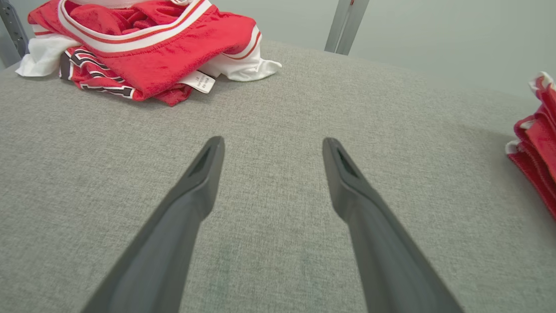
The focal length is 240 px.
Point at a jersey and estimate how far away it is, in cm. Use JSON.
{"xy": [147, 35], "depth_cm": 22.5}
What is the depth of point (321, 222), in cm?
16.8
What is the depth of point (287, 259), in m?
0.150
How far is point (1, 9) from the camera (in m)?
0.682
